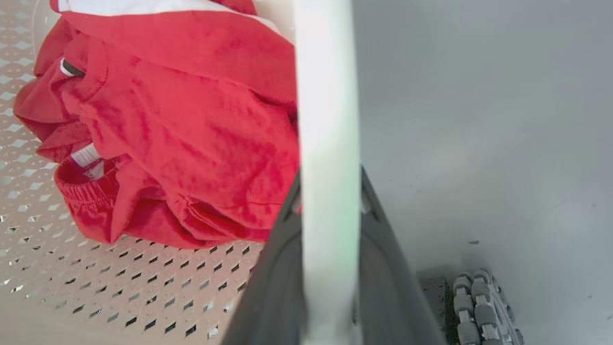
What is the depth value of the surface at (242,227)?
[A] 11.9 centimetres
[B] 96.4 centimetres
[C] 48.0 centimetres
[D] 23.9 centimetres
Answer: [D]
From this vantage point, how far off is the surface at (99,165)?
[A] 26.0 centimetres
[B] 15.3 centimetres
Answer: [A]
Length of the straight line joining the surface at (169,43) and the surface at (14,144)?
[A] 38.7 centimetres
[B] 20.1 centimetres
Answer: [B]
What's the depth of the surface at (57,129) in this frame?
[A] 58.3 centimetres
[B] 39.9 centimetres
[C] 18.7 centimetres
[D] 27.3 centimetres
Answer: [D]
I'd like the distance from the camera to the surface at (63,66).
[A] 25.0 centimetres
[B] 14.3 centimetres
[C] 43.9 centimetres
Answer: [A]
The surface at (169,43) is less than 10 centimetres from camera, true?
[A] No
[B] Yes
Answer: [A]
For this image, is the surface at (14,144) less than 20 centimetres away from the camera?
[A] Yes
[B] No
Answer: [B]
Estimate depth: the surface at (260,165).
[A] 37.9 centimetres
[B] 117.0 centimetres
[C] 66.5 centimetres
[D] 21.5 centimetres
Answer: [D]
